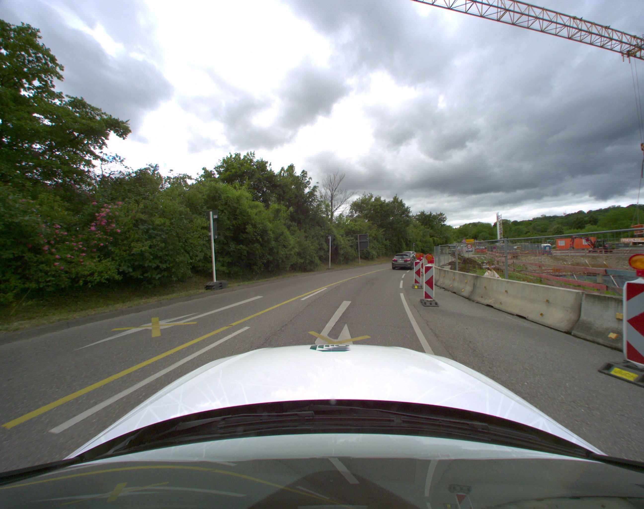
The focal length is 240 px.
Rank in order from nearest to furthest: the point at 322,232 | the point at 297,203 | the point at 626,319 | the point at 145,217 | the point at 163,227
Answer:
the point at 626,319, the point at 145,217, the point at 163,227, the point at 322,232, the point at 297,203

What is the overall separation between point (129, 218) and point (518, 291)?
36.2 feet

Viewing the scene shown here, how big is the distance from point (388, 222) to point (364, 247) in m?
13.5

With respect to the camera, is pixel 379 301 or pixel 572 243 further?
pixel 379 301

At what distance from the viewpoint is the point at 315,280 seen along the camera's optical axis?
13383mm

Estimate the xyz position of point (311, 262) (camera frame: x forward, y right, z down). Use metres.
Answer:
(19.22, -1.17, 0.72)

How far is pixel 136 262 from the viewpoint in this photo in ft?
24.4

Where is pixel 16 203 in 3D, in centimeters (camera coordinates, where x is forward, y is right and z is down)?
(510, -655, -103)

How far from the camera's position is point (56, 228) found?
6456 millimetres

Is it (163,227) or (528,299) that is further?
(163,227)

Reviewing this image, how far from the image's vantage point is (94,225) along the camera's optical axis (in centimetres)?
741

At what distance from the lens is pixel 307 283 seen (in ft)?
40.1

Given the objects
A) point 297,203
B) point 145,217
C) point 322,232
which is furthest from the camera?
point 297,203

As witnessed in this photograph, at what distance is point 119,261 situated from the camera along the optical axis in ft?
23.5

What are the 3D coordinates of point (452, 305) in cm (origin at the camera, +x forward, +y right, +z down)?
(721, 376, 156)

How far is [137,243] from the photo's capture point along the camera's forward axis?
7160 millimetres

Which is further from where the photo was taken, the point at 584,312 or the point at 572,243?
the point at 572,243

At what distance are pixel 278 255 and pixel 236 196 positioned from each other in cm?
421

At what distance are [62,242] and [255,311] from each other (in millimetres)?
5832

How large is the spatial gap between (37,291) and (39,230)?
2323 mm

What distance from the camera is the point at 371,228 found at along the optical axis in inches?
1603

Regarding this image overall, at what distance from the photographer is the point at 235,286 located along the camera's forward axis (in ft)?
33.5

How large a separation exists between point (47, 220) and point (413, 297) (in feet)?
36.1
